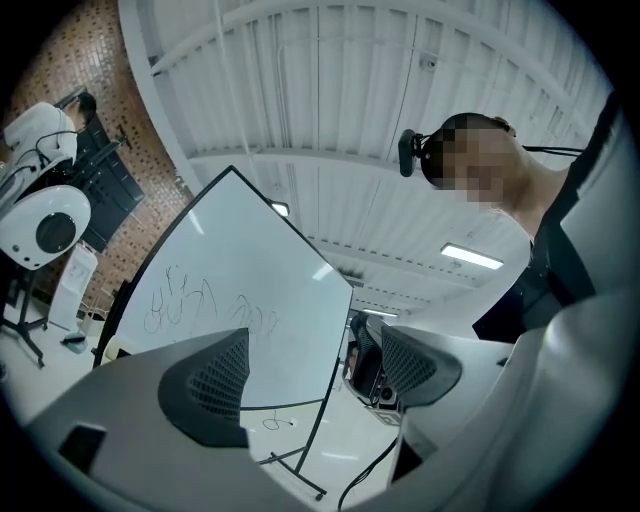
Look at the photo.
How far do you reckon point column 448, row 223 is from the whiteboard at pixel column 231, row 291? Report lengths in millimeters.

Roughly 2502mm

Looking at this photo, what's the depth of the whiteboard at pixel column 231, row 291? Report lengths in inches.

Roughly 19.7in

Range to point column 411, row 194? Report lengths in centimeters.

Roughly 158.6cm

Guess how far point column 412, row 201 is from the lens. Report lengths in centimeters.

Roughly 165.6cm

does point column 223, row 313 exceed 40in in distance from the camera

No

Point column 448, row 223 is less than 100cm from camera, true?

No

